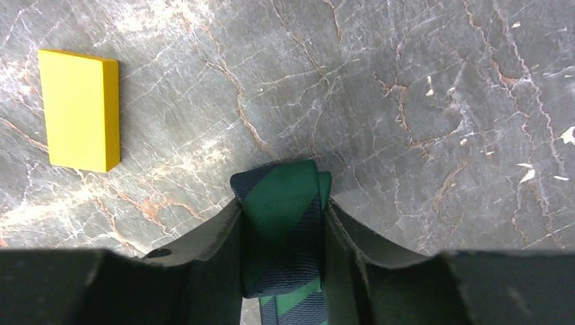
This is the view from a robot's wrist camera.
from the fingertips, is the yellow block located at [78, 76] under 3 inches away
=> No.
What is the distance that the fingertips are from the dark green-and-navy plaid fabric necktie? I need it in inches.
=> 1.1 inches.
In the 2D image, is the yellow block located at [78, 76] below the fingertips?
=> No.
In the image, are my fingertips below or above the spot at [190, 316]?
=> Above.
